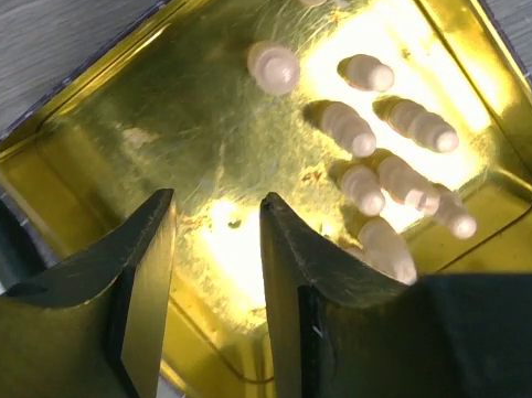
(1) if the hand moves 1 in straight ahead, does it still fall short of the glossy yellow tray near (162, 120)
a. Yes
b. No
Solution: a. Yes
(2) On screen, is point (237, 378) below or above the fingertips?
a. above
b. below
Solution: b. below
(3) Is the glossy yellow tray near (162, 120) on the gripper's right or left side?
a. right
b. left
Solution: b. left
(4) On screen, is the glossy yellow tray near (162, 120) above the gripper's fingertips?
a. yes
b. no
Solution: a. yes
